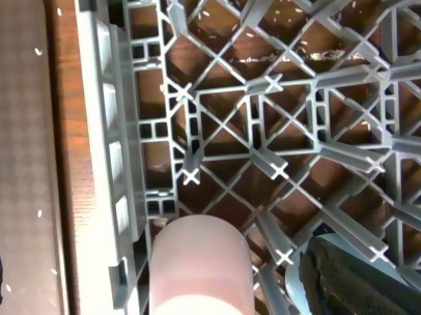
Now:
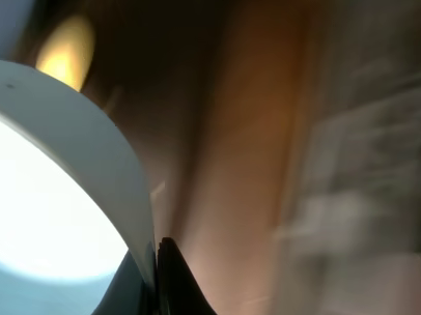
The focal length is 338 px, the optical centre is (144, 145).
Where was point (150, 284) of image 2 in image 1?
on the gripper
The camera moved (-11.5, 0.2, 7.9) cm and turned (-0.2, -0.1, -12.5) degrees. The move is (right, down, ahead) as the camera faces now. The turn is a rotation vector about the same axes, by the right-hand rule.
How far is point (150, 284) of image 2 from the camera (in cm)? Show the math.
Match in image 1: it moves with the camera, so can't triangulate
Depth: about 7.2 cm
